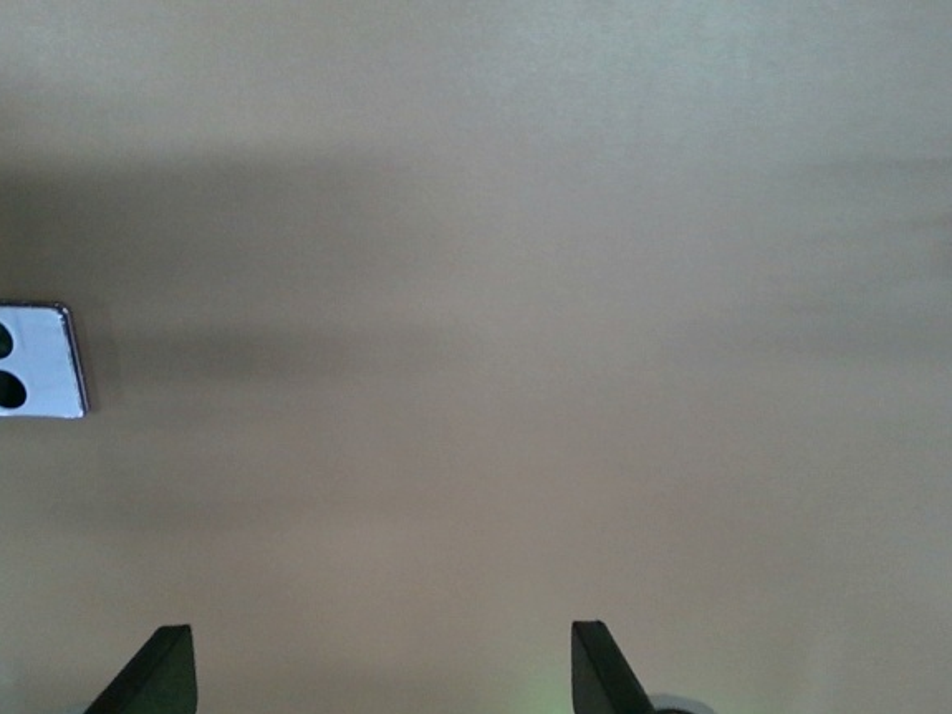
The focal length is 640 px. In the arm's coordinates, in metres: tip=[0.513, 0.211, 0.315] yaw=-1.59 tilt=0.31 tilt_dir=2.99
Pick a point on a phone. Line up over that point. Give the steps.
Phone: at (24, 358)
Where the gripper would land: (424, 301)
Error right in the picture ≈ -0.284 m
Error up in the picture ≈ -0.035 m
Picture right, in the arm's axes = (cos(yaw), sin(yaw)) = (cos(-1.59), sin(-1.59)) = (-0.019, -1.000)
Picture up, in the arm's axes = (-sin(yaw), cos(yaw)) = (1.000, -0.019)
Move = error right * picture right + error up * picture up = -0.284 * (-0.019, -1.000) + (-0.035) * (1.000, -0.019) = (-0.030, 0.285) m
Goal = tip + move = (0.513, 0.211) + (-0.030, 0.285) = (0.483, 0.496) m
Length of the move = sqrt((-0.030)^2 + 0.285^2) = 0.287 m
Lined up before the move (within 0.02 m)? 0.287 >= 0.02, so no
